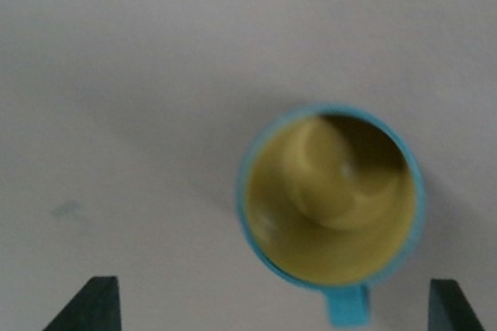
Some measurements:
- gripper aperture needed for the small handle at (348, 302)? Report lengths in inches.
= 0.7
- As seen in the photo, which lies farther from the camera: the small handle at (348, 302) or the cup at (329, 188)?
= cup
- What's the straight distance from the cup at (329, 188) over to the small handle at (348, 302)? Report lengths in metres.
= 0.094
